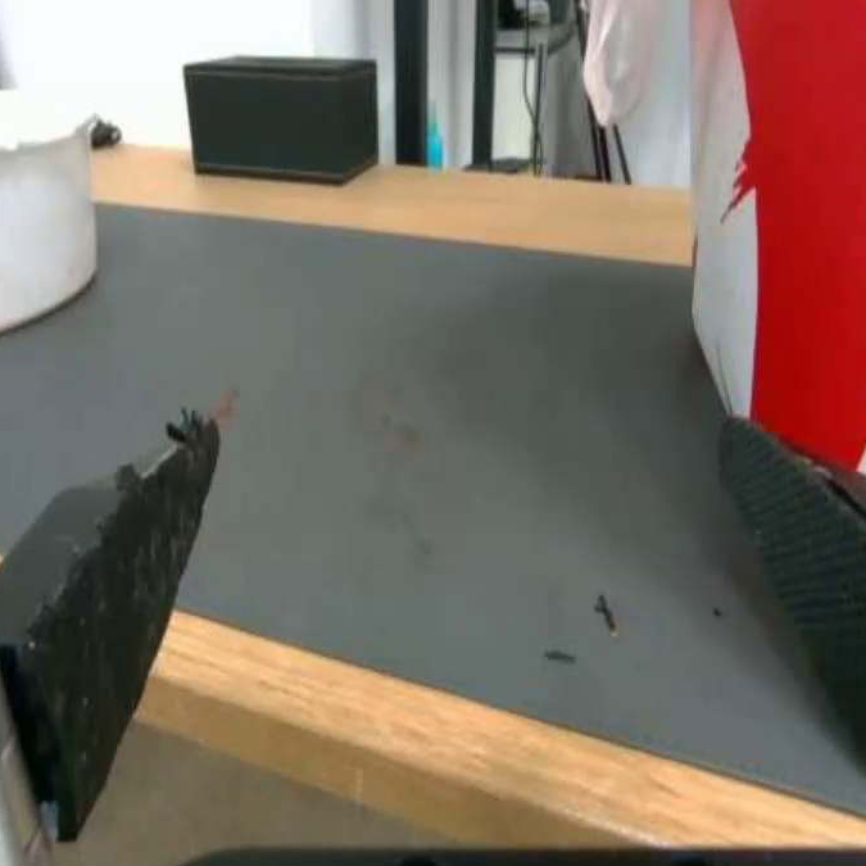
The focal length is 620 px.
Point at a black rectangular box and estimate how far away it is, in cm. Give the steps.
Location: (268, 116)
Edges: (190, 120), (376, 120)
Apparent size = 376 − 190 = 186 px
Real size ≈ 22.4 cm
Depth = focal length × real size / apparent size = 620 × 22.4 / 186 = 74.7 cm
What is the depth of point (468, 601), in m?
0.245
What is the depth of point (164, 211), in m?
0.635
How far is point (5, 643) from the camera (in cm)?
7.0
